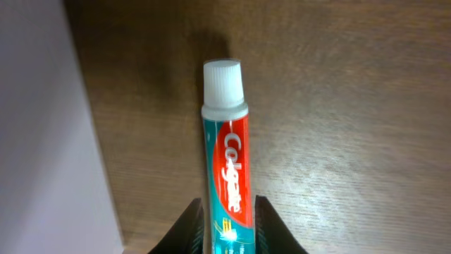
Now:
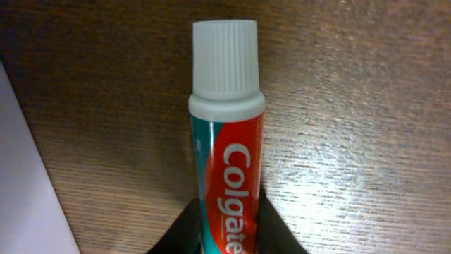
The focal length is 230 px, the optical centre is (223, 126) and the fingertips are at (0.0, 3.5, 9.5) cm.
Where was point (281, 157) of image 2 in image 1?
[266, 147]
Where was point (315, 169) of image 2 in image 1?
[289, 156]
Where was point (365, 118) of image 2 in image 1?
[320, 120]
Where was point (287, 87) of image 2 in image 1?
[268, 100]
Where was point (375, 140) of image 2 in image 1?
[328, 134]
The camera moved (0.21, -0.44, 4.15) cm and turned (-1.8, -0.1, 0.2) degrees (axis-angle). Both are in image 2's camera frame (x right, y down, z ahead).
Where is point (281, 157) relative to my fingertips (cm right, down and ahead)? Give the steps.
Match in image 1: (266, 147)
Lens distortion: small, but there's too little parallax to triangulate reliably
Estimated depth ≈ 8.6 cm
Right of the camera = (x − centre x) × depth / focal length = (281 − 223) × 8.6 / 230 = 2.2 cm
Down from the camera = (y − centre y) × depth / focal length = (157 − 126) × 8.6 / 230 = 1.2 cm
From the fingertips = (right, down, depth) − fingertips = (2.2, 1.2, 8.6) − (0.0, 3.5, 9.5) = (2.2, -2.3, -0.9) cm
Would closing now pinch that exact spot? no
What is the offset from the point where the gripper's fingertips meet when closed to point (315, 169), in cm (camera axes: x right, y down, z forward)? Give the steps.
Match in image 1: (289, 156)
Lens distortion: small
Corrected for the turn = (289, 156) rotated by (1.8, 0.1, -0.2) degrees = (289, 148)
Parallax in x = 289 − 315 = -26 px
Pixels from centre = 289 − 223 = 66 px
Depth = (focal length × move right − pixels from centre × move ahead) / parallax = (230 × 0.21 − 66 × 4.15) / (-26) = (48.3 − 273.9) / (-26) = -225.6 / (-26) = 8.7 cm
Right of the camera = (x − centre x) × depth / focal length = (315 − 223) × 8.7 / 230 = 3.5 cm
Down from the camera = (y − centre y) × depth / focal length = (169 − 126) × 8.7 / 230 = 1.6 cm
From the fingertips = (right, down, depth) − fingertips = (3.5, 1.6, 8.7) − (0.0, 3.5, 9.5) = (3.5, -1.9, -0.8) cm
Would closing now pinch that exact spot? no
